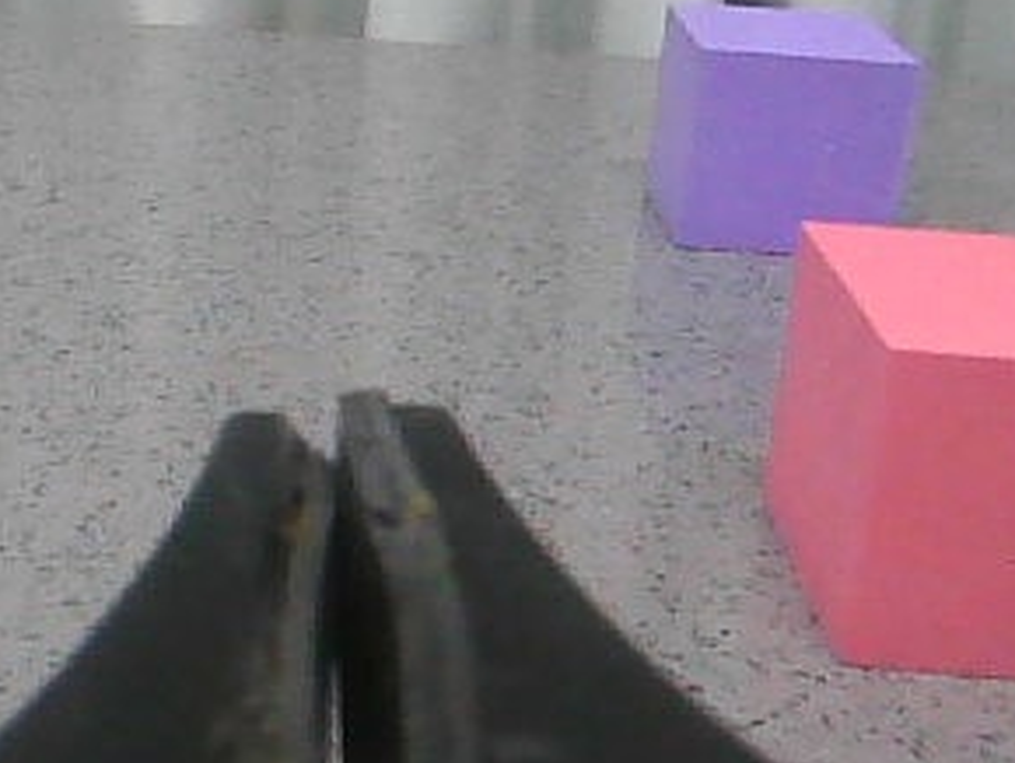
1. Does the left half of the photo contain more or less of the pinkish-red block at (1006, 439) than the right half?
less
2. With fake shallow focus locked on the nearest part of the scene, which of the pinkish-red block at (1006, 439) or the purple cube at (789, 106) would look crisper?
the pinkish-red block
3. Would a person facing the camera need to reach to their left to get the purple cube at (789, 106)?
yes
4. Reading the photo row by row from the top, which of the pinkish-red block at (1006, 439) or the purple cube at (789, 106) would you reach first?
the purple cube
